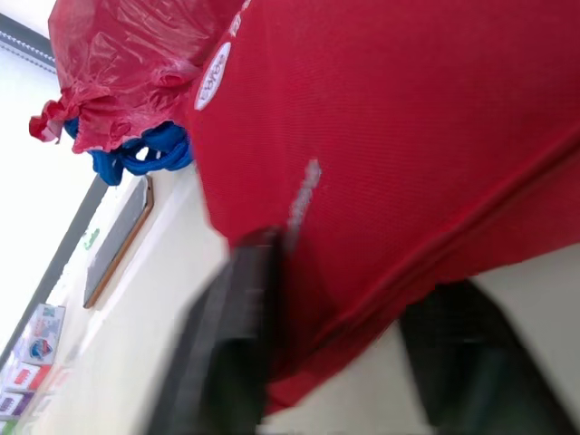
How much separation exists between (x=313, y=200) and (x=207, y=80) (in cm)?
9.9

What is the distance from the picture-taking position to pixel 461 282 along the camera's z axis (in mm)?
60

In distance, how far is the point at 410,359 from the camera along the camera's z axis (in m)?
0.06

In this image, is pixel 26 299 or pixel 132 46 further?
pixel 26 299

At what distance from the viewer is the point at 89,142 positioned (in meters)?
0.25

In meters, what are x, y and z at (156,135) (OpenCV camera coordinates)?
(-0.098, -0.059, 0.254)

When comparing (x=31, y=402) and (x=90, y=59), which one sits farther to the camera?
(x=31, y=402)

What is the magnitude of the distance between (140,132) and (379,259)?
0.22 m

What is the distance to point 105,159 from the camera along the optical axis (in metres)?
0.27

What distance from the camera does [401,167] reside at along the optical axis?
0.07m

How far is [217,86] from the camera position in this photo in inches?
5.58

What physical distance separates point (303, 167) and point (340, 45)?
0.099 ft

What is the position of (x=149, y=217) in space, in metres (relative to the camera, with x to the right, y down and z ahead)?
(-0.140, 0.000, 0.347)

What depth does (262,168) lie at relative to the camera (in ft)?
0.35

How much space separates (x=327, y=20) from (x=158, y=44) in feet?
0.59

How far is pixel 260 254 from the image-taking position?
6.9 cm

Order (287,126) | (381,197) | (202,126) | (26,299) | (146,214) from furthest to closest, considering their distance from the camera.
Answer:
(26,299), (146,214), (202,126), (287,126), (381,197)

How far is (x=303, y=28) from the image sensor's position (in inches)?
3.77

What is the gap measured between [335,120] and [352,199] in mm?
21

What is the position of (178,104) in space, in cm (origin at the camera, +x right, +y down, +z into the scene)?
(-7.5, -7.4, 23.2)

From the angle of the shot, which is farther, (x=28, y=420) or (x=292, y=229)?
(x=28, y=420)

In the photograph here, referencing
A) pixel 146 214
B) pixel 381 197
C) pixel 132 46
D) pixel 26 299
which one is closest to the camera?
pixel 381 197
